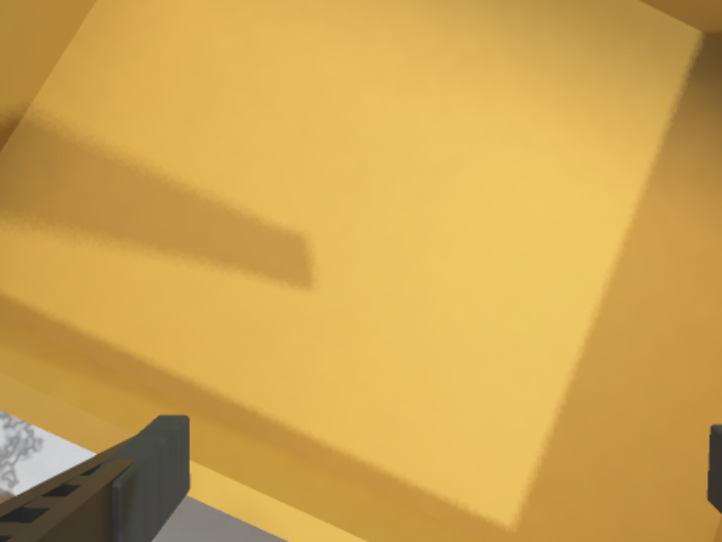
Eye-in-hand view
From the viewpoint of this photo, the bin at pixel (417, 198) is 246 mm away.
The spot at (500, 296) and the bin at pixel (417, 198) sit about 48 mm from each other.
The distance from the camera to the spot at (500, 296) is 244 mm.
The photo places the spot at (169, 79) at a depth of 246 mm.
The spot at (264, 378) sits 233 mm from the camera.
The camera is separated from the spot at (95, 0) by 247 mm.
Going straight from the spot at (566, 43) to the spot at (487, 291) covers 107 mm.
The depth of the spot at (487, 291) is 243 mm.
